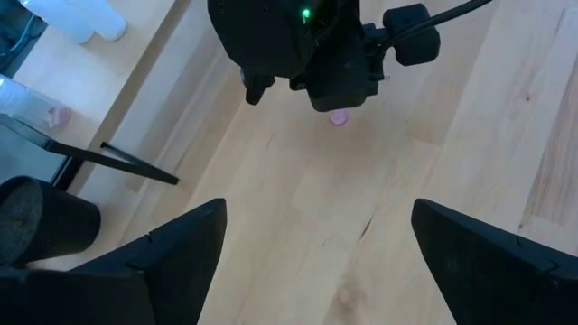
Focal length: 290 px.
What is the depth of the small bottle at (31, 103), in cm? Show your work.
True size: about 3.4 cm
Opposite edges: (23, 122), (37, 92)
Apparent size = sqrt((37 - 23)^2 + (122 - 92)^2) = 33 px
Depth = focal length * true size / apparent size = 290 * 3.4 / 33 = 29.9 cm
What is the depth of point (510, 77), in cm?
34.1
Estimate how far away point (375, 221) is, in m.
0.338
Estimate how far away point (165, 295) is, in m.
0.067
